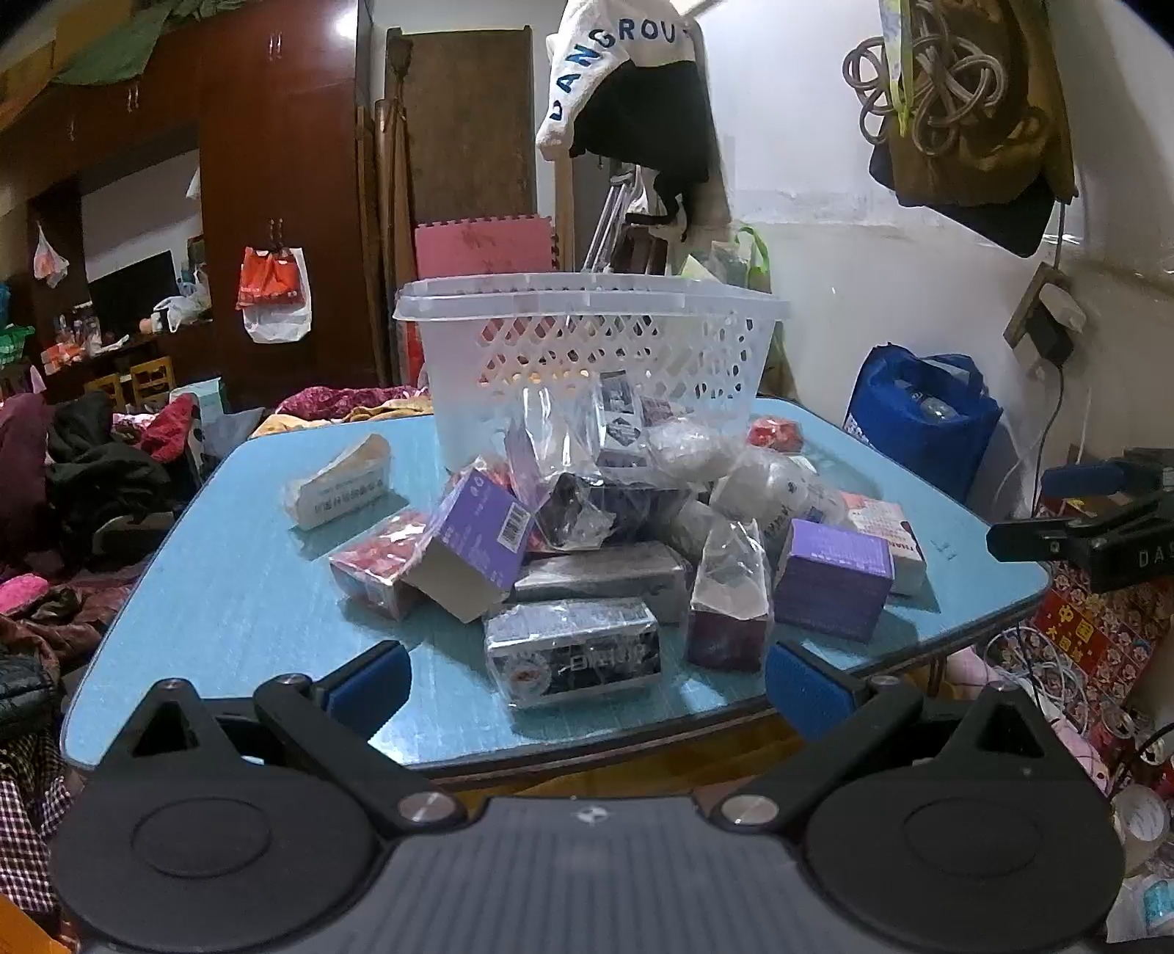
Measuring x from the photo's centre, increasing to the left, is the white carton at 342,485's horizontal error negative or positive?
positive
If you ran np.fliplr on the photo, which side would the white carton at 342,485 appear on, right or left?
right
